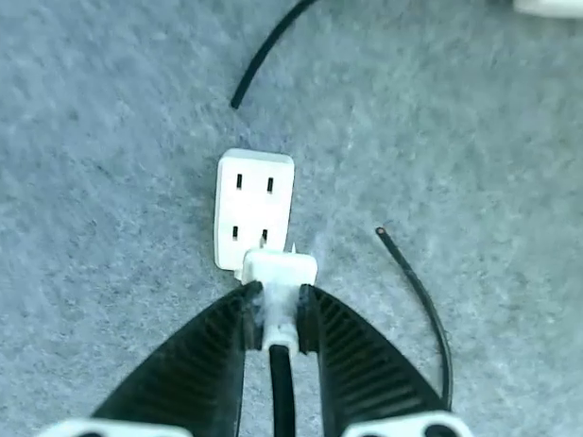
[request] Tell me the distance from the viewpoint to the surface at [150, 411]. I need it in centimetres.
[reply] about 8.1 centimetres
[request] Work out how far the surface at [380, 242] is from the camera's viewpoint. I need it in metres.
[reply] about 0.195 metres
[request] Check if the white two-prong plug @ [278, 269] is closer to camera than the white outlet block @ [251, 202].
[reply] yes
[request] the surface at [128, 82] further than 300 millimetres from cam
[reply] no
